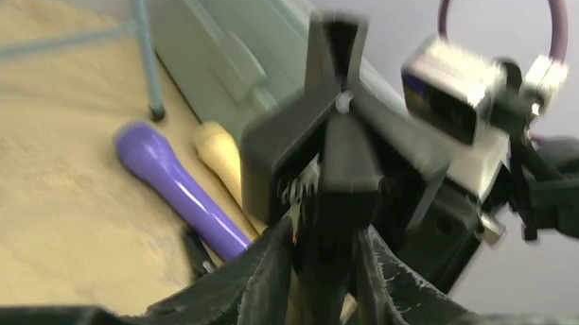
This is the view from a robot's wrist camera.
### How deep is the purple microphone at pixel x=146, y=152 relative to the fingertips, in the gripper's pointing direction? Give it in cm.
19.8 cm

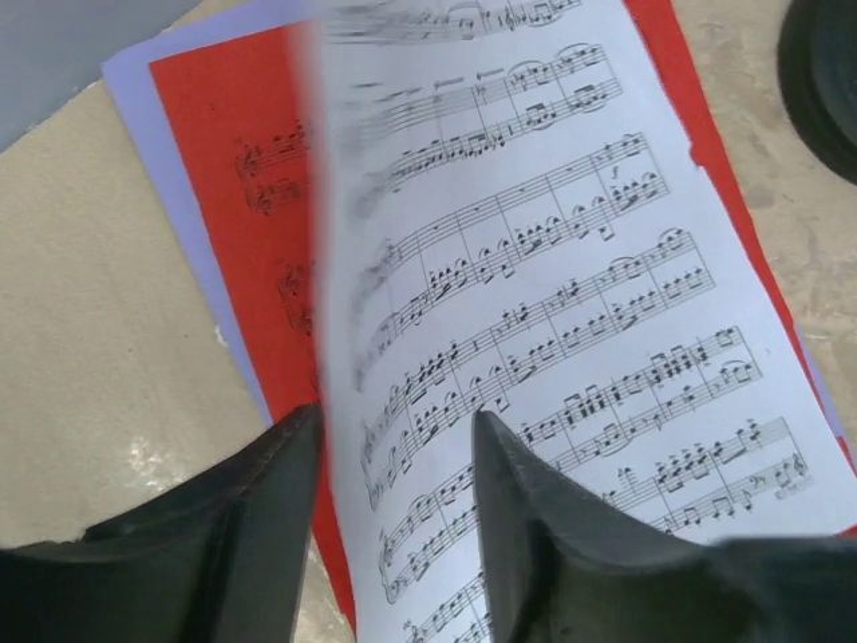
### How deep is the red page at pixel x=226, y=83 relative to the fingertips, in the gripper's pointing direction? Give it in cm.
14.4 cm

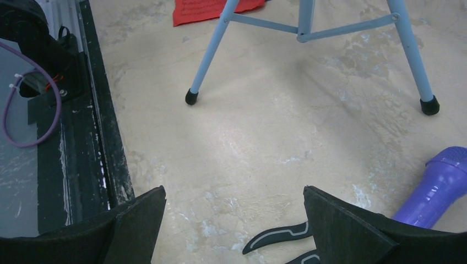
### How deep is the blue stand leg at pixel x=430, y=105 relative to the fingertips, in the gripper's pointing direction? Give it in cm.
17.9 cm

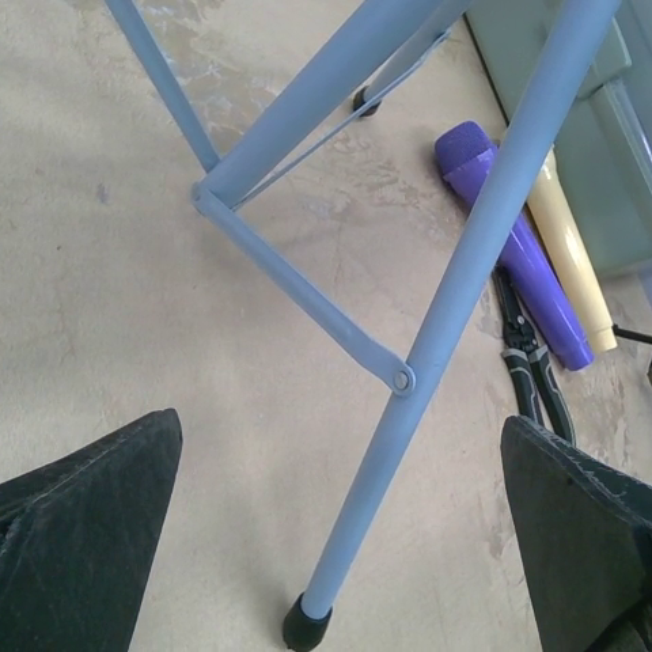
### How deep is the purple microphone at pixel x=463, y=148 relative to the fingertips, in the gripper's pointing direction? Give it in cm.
34.2 cm

